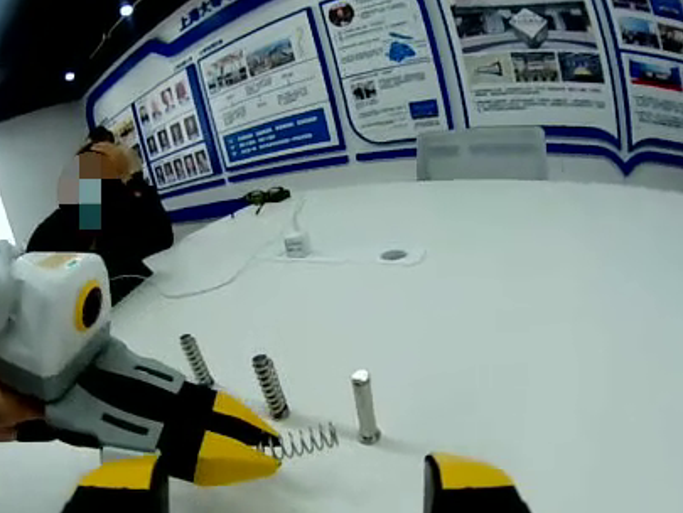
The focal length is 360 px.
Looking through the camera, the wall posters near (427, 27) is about 178.4 centimetres away.
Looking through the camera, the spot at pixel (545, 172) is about 90.2 centimetres away.
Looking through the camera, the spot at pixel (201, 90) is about 273.6 centimetres away.
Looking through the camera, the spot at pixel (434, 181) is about 106.6 centimetres away.
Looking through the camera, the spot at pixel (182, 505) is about 18.1 centimetres away.
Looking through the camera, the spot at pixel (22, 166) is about 309.4 centimetres away.
